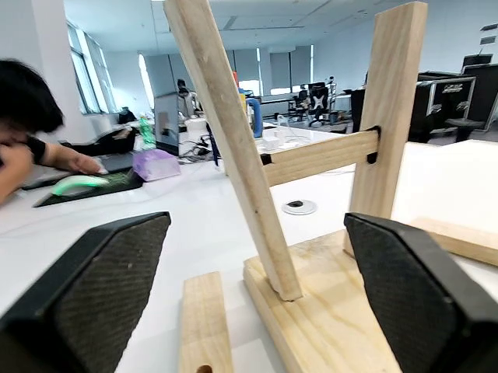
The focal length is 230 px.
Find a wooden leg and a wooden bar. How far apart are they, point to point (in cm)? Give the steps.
Wooden leg: pixel (400, 26), depth ≈ 17.5 cm
Wooden bar: pixel (291, 165), depth ≈ 17.4 cm
Difference in the image plane ≈ 13.2 cm
Depth difference = 17.5 − 17.4 = 0.1 cm
Straight-line distance = √(difference in the image plane² + depth difference²) = √(13.2² + 0.1²) = 13.2 cm
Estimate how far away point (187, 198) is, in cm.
50.1
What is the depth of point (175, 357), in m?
0.180
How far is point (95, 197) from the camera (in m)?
0.575
